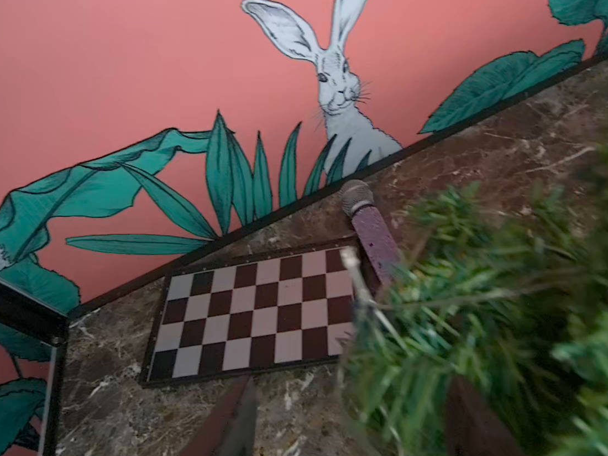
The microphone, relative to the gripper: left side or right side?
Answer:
right
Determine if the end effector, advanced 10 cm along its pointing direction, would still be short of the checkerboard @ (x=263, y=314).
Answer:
yep
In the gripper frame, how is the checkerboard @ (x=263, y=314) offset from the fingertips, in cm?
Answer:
left: 10.5, then down: 25.6, then forward: 28.2
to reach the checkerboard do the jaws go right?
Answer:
nope
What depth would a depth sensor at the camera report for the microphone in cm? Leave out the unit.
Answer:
52.0
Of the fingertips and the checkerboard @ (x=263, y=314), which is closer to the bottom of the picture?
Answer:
the fingertips
